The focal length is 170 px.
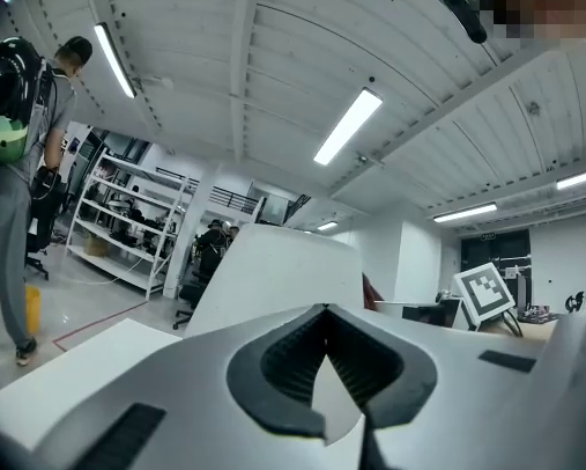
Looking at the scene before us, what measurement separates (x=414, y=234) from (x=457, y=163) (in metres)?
1.621

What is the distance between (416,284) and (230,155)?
4.428 m

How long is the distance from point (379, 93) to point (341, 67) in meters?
0.468

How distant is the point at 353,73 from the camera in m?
1.200

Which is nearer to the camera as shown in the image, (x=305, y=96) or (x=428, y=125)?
(x=428, y=125)

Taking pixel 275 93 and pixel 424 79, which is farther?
pixel 275 93

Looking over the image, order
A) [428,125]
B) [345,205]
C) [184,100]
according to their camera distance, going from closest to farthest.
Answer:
[428,125]
[184,100]
[345,205]

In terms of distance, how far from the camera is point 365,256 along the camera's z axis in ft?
12.112

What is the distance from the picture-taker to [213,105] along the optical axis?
7.001 feet

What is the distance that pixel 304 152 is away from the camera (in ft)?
8.794

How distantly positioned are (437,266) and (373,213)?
190.9cm

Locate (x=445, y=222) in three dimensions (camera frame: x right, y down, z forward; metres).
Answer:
(3.373, -0.217, 2.994)

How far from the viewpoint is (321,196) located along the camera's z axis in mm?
3583

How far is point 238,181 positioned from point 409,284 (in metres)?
6.941

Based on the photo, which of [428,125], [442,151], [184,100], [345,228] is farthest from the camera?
[345,228]

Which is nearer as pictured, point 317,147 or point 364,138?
point 364,138

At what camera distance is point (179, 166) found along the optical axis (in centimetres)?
586.0

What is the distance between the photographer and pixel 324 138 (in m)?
2.221

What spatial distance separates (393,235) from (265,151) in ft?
9.608

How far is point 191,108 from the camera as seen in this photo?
2243 mm

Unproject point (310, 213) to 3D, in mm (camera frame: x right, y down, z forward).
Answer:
(497, -623, 5024)

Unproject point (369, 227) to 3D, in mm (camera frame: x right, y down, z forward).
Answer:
(1784, -162, 3832)

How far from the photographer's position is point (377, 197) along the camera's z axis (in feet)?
10.649
